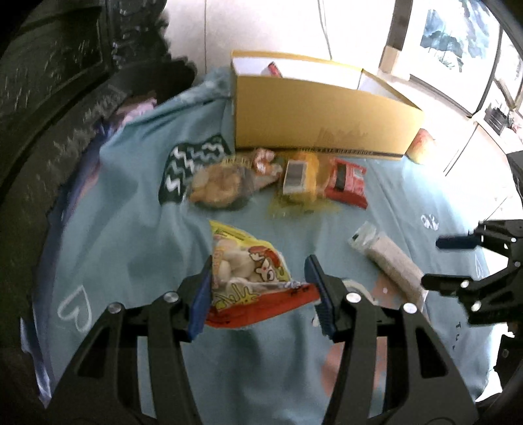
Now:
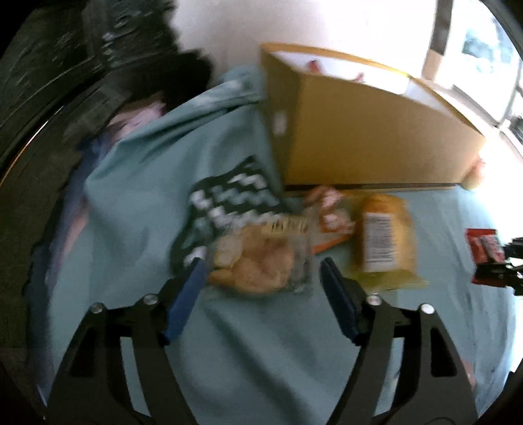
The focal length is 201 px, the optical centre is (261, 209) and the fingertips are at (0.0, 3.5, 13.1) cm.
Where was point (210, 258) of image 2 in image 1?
[189, 185]
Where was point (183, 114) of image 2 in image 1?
[170, 106]
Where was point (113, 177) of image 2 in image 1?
[119, 147]
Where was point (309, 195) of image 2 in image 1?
[250, 153]
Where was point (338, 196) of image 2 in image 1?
[270, 153]
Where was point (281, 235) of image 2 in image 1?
[232, 166]
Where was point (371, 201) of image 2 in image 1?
[297, 155]
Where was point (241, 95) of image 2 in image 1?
[215, 92]
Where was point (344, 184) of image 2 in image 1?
[284, 148]
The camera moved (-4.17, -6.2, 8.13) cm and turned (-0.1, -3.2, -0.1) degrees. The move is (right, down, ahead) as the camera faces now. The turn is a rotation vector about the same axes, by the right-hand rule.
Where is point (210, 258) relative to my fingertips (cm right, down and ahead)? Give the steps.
Match in image 1: (189, 185)
Lens distortion: small
Corrected for the turn = (189, 185) rotated by (0.1, 3.2, 0.1) degrees = (201, 185)
Parallax in y = 185 − 258 = -73 px
Pixels from centre = 185 − 209 = -24 px
Depth = (focal length × move down − pixels from centre × move ahead) ÷ parallax = (201 × (-6.2) − (-24) × 8.13) ÷ (-73) = (-1246.2 − (-195.12)) ÷ (-73) = -1051.08 ÷ (-73) = 14.4 cm
Right of the camera ≈ -3.8 cm
Down from the camera ≈ 3.7 cm
From the fingertips = (right, down, depth) − fingertips = (-3.8, 3.7, 14.4) − (0.0, 3.5, 13.1) = (-3.8, 0.2, 1.3) cm
Is that point where the fingertips would close? maybe
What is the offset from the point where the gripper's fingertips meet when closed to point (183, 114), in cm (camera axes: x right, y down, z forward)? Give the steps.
Match in image 1: (170, 106)
Lens distortion: too large to triangulate
Estimated depth ≈ 22.5 cm
Right of the camera ≈ -10.1 cm
Down from the camera ≈ -12.2 cm
From the fingertips = (right, down, depth) − fingertips = (-10.1, -12.2, 22.5) − (0.0, 3.5, 13.1) = (-10.1, -15.7, 9.4) cm
Is that point where the fingertips would close? no
